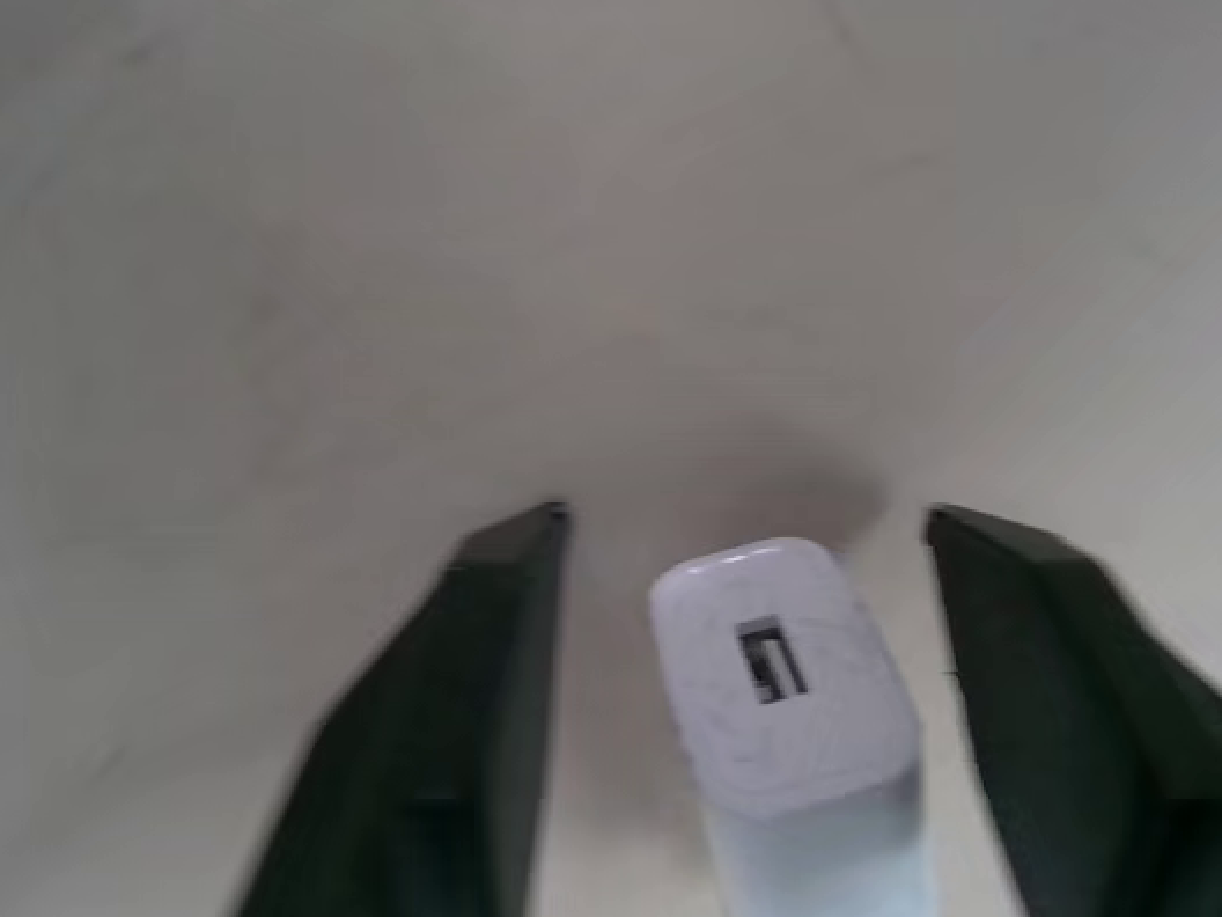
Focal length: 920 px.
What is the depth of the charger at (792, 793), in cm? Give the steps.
Actual size ≈ 2.0 cm
Opposite edges: (707, 816), (921, 759)
Apparent size = √((921 − 707)² + (816 − 759)²) = 221 px
Distance = focal length × actual size ÷ apparent size = 920 × 2.0 ÷ 221 = 8.3 cm
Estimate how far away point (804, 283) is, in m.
0.10
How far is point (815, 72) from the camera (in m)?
0.09
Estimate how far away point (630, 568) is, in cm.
11.0
